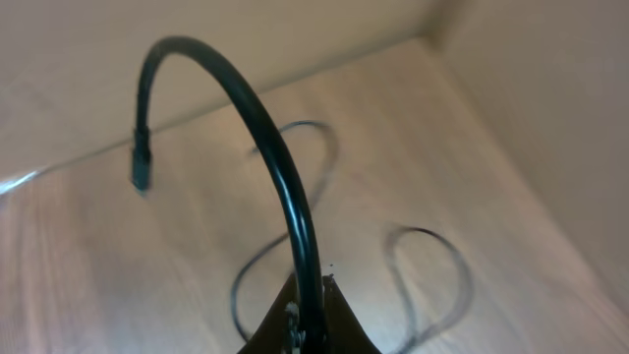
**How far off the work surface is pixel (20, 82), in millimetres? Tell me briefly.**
It's 157 millimetres up.

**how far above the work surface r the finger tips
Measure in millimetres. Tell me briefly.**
The tips are 373 millimetres up.

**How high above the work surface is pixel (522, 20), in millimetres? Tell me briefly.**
It's 176 millimetres up.

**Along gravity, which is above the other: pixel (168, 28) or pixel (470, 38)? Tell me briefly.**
It's pixel (168, 28).

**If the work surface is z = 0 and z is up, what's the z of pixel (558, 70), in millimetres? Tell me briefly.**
It's 170 millimetres up.

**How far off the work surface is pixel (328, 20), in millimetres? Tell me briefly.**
It's 108 millimetres up.

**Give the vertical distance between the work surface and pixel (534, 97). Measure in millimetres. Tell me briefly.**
Its height is 120 millimetres.

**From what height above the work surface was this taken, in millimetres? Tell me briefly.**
It's 473 millimetres up.

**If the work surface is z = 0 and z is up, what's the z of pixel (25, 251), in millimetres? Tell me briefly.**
It's 0 millimetres up.

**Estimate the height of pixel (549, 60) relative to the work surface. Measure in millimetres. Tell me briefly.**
It's 169 millimetres up.

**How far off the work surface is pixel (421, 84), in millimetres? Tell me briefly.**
It's 0 millimetres up.

